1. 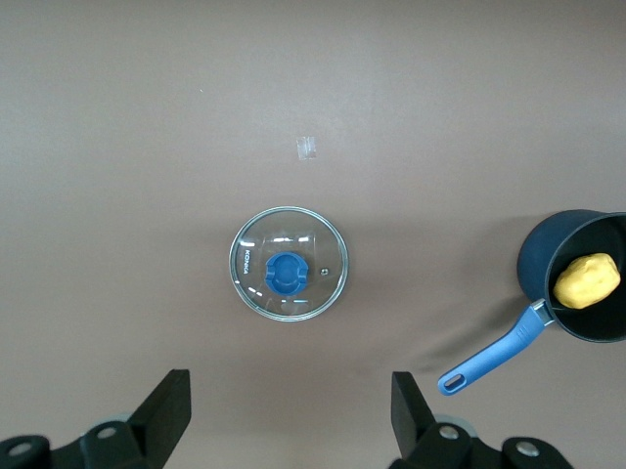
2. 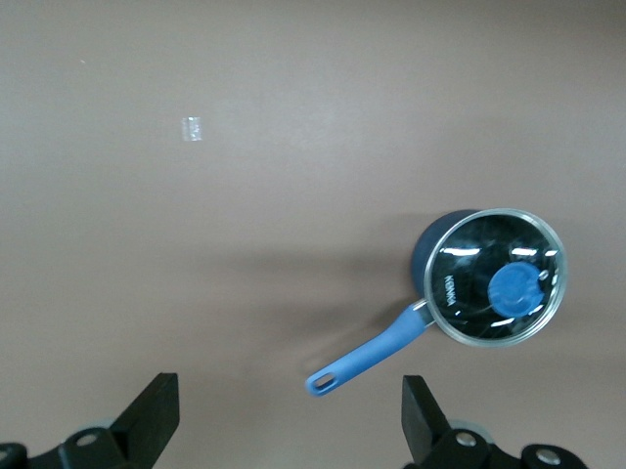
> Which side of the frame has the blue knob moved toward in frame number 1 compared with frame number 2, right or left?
left
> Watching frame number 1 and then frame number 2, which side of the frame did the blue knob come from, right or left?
left
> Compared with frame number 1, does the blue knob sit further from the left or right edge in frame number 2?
left
